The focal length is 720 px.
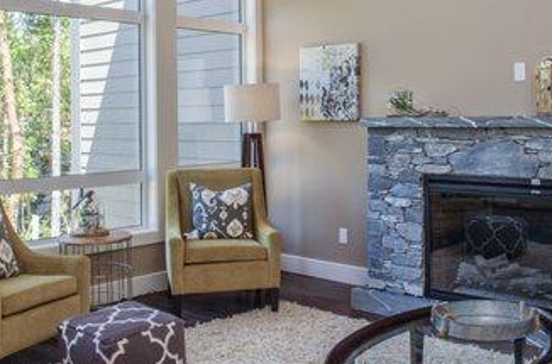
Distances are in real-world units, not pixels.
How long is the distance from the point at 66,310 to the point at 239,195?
161 centimetres

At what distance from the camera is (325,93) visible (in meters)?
5.68

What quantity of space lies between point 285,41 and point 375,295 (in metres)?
2.37

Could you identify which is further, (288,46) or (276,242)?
(288,46)

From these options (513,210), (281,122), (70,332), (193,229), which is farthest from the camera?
(281,122)

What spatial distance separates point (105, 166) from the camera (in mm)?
5374

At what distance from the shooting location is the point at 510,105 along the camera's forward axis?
4.57 metres

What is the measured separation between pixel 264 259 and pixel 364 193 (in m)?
1.13

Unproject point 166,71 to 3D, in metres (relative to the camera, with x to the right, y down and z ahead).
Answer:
(-0.84, -0.85, 5.58)

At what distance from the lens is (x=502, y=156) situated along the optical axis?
4258 millimetres

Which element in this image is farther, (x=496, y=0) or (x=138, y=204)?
(x=138, y=204)

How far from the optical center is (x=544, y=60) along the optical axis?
4.31m

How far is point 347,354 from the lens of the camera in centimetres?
253

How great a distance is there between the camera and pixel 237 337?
13.8 ft

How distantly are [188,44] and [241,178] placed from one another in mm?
1291

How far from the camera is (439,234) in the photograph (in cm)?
468

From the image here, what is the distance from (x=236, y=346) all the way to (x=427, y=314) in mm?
1403

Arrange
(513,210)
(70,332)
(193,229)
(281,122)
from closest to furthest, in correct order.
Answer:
(70,332)
(513,210)
(193,229)
(281,122)

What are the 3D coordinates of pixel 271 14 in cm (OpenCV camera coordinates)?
(-3, -143, 617)

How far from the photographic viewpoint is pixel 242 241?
16.2 ft

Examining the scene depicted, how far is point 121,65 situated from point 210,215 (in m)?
1.38

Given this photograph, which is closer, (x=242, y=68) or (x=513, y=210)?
(x=513, y=210)

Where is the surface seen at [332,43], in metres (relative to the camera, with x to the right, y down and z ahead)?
(0.45, -1.09, 5.67)
